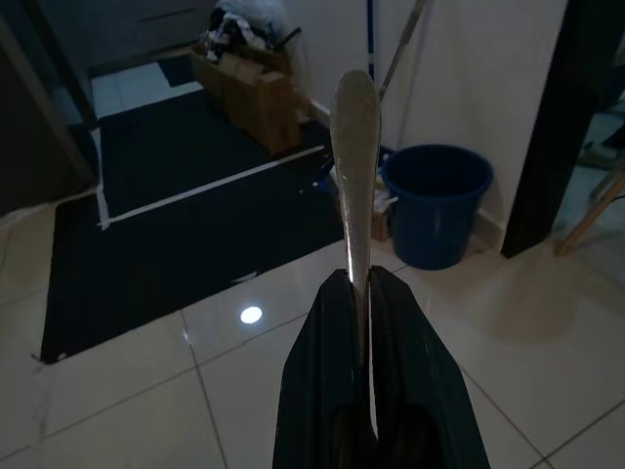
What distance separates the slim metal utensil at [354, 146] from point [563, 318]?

41.0 inches

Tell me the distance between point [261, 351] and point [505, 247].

27.8 inches

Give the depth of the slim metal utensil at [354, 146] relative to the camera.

4.6 inches

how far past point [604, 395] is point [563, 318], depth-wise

5.0 inches

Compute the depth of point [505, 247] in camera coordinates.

43.6 inches

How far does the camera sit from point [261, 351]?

38.6 inches

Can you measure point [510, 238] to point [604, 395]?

16.0 inches

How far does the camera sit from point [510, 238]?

42.5 inches

